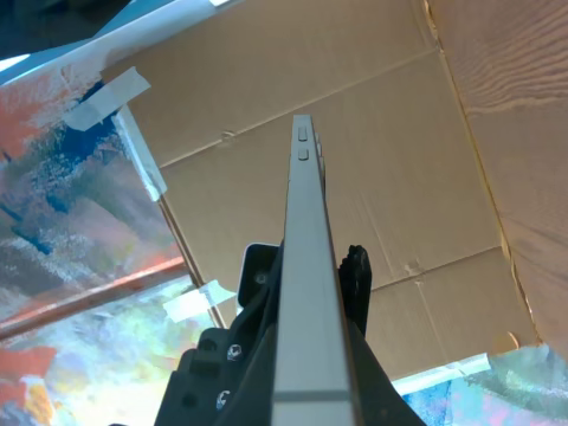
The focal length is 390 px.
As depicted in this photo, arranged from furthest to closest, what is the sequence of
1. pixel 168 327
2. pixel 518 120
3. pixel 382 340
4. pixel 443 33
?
pixel 168 327 > pixel 382 340 > pixel 443 33 > pixel 518 120

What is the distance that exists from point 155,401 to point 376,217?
64.2cm

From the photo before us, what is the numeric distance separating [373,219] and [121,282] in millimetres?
541

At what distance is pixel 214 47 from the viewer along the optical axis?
0.70 meters

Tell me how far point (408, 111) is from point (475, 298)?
38.5 cm

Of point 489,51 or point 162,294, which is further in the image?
point 162,294

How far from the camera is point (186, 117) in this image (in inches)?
28.95

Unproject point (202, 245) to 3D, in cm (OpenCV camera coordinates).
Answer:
(-16.3, 6.6, 78.4)

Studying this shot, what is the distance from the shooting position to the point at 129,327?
846mm

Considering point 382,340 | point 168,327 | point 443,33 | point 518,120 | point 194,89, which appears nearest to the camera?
point 518,120

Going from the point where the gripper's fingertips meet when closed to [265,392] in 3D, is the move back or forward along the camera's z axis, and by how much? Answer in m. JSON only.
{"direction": "back", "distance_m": 0.031}

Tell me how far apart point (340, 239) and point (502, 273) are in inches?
12.53

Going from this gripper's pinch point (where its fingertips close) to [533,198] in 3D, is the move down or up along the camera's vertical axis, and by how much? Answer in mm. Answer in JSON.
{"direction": "up", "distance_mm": 55}

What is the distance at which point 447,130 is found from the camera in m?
0.68

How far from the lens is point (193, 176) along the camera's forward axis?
75.7 cm

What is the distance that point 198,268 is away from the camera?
0.79 m

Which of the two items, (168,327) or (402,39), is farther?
(168,327)

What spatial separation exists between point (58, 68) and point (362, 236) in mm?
667

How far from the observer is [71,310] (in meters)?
0.85

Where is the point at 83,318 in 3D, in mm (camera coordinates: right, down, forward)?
(-438, 232, 854)

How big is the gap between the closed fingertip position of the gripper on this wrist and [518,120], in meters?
0.52

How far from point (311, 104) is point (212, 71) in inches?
7.61

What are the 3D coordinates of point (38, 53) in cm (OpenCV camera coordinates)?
(-46.9, -30.5, 74.6)

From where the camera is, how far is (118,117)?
0.75 metres

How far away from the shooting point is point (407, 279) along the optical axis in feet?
2.45

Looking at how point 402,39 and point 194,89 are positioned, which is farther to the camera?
point 194,89

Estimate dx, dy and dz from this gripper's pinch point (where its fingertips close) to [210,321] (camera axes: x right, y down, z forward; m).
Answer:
(-0.158, 0.193, 0.720)
